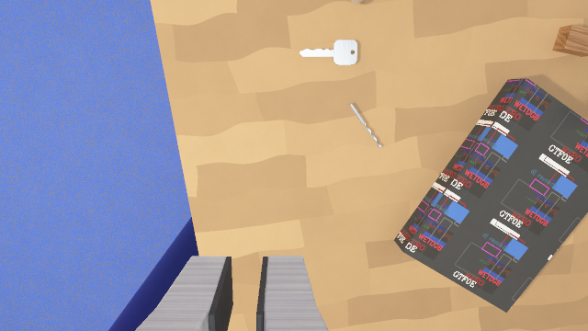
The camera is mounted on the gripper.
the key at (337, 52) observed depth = 31.7 centimeters.
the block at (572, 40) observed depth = 31.1 centimeters.
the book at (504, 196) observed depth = 32.6 centimeters.
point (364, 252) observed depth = 36.3 centimeters.
